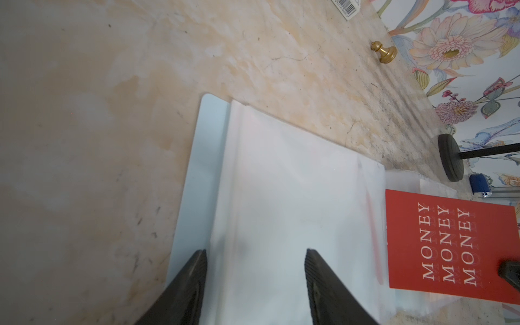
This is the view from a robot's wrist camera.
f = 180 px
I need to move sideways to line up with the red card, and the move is 21 cm right.
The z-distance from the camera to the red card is 20 cm.
